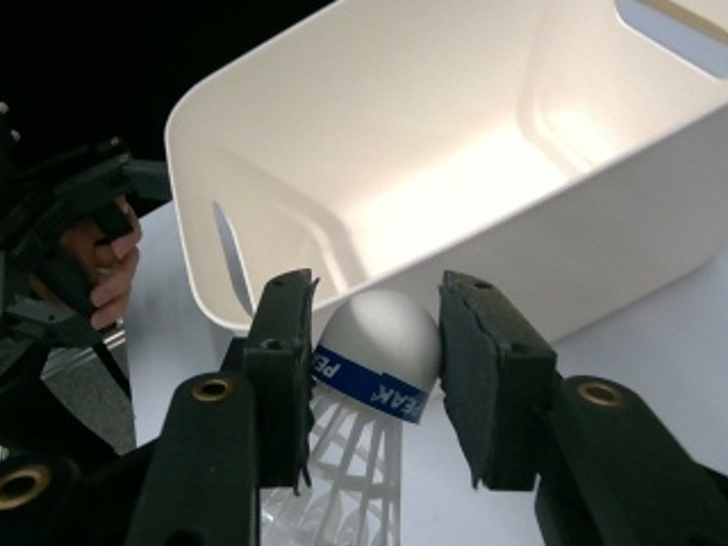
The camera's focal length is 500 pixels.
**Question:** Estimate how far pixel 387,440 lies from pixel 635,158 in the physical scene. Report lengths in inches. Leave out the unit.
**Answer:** 5.4

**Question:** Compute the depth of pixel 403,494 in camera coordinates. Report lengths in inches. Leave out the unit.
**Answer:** 10.7

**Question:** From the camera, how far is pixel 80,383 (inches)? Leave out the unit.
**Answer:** 48.9

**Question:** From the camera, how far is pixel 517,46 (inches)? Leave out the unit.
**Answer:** 13.4

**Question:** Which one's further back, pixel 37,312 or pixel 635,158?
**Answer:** pixel 37,312

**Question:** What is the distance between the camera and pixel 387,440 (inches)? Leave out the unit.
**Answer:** 3.5

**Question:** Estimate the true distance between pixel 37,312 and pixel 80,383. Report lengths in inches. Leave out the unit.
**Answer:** 47.8

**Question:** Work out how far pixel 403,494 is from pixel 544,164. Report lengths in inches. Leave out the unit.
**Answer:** 9.5

